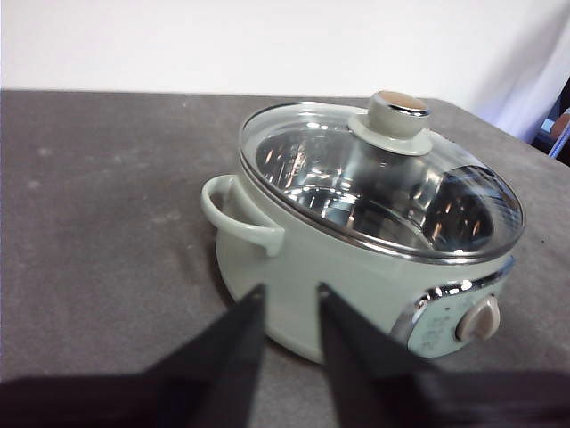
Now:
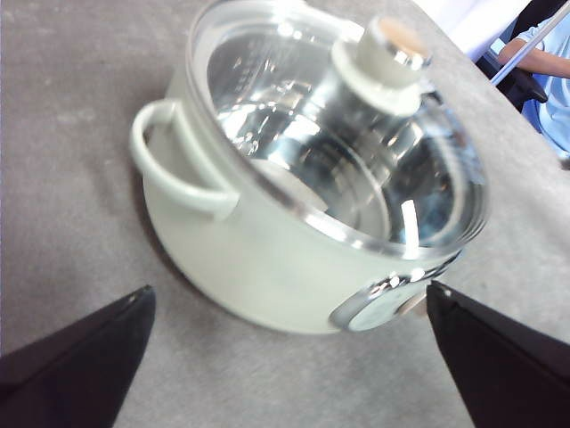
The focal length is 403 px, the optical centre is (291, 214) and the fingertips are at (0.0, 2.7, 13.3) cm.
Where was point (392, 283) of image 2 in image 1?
[435, 295]
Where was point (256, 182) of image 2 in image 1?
[299, 216]
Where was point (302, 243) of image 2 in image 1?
[343, 258]
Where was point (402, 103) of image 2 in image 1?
[416, 148]
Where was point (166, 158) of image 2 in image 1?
[230, 214]
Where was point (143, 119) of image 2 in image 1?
[209, 185]
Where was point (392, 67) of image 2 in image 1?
[397, 118]
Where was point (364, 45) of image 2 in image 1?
[372, 111]
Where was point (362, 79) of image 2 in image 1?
[377, 137]
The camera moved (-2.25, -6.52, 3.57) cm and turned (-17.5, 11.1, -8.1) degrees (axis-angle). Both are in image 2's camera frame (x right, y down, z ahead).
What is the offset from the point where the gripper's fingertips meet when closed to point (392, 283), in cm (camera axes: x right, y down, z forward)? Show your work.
Same point in image 1: (435, 295)
Lens distortion: small
Without the rotation = (435, 295) rotated by (17.5, -11.1, 8.1) degrees = (346, 183)
Shift in y = 183 − 283 = -100 px
Pixels from centre = 183 − 214 = -31 px
Depth = (focal length × move down − pixels from centre × move ahead) / shift = (403 × (-6.52) − (-31) × 3.57) / (-100) = (-2627.56 − (-110.67)) / (-100) = -2516.89 / (-100) = 25.2 cm
Right of the camera = (x − centre x) × depth / focal length = (392 − 291) × 25.2 / 403 = 6.3 cm
Down from the camera = (y − centre y) × depth / focal length = (283 − 214) × 25.2 / 403 = 4.3 cm
Offset = (right, down, depth) − fingertips = (6.3, 4.3, 25.2) − (0.0, 2.7, 13.3) = (6.3, 1.6, 11.9) cm
If I closed now, would that point be between the fingertips? no
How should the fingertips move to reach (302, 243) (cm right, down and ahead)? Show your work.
Same point in image 1: (343, 258)
Lens distortion: small
Without the rotation = (343, 258) rotated by (17.5, -11.1, 8.1) degrees = (266, 135)
Shift in y = 135 − 243 = -108 px
Pixels from centre = 135 − 214 = -79 px
Depth = (focal length × move down − pixels from centre × move ahead) / shift = (403 × (-6.52) − (-79) × 3.57) / (-108) = (-2627.56 − (-282.03)) / (-108) = -2345.53 / (-108) = 21.7 cm
Right of the camera = (x − centre x) × depth / focal length = (302 − 291) × 21.7 / 403 = 0.6 cm
Down from the camera = (y − centre y) × depth / focal length = (243 − 214) × 21.7 / 403 = 1.6 cm
Offset = (right, down, depth) − fingertips = (0.6, 1.6, 21.7) − (0.0, 2.7, 13.3) = (0.6, -1.1, 8.4) cm
If I closed now, would that point be between the fingertips? no
